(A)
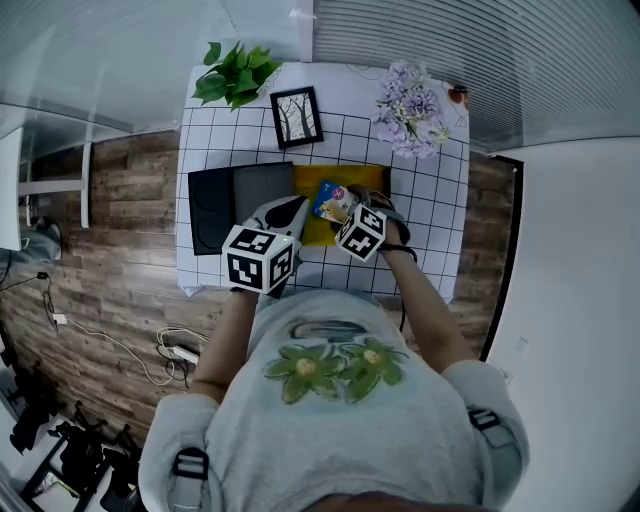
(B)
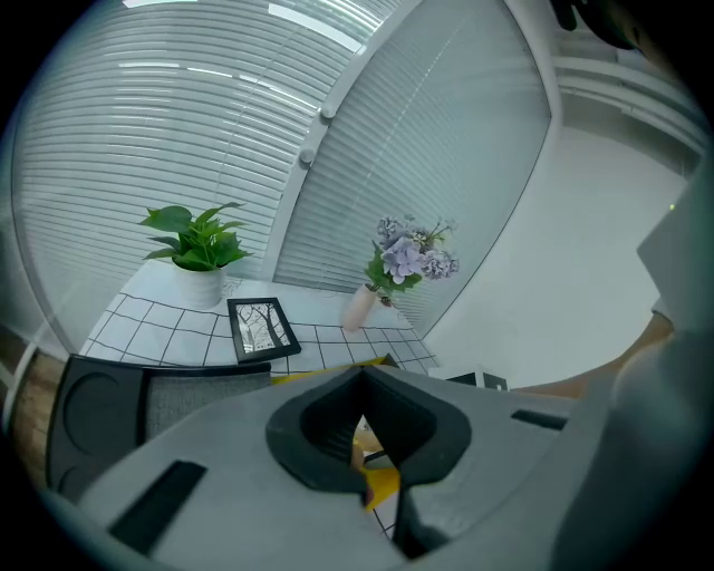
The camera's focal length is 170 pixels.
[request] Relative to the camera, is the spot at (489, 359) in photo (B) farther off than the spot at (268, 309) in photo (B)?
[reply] Yep
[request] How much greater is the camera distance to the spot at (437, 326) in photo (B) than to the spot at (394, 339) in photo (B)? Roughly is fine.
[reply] 65 centimetres
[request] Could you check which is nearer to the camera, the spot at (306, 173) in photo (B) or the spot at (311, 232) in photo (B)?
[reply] The spot at (306, 173) in photo (B)
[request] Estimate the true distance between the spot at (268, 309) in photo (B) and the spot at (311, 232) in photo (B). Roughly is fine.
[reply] 23 centimetres
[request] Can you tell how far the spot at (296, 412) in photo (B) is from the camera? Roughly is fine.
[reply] 5 centimetres
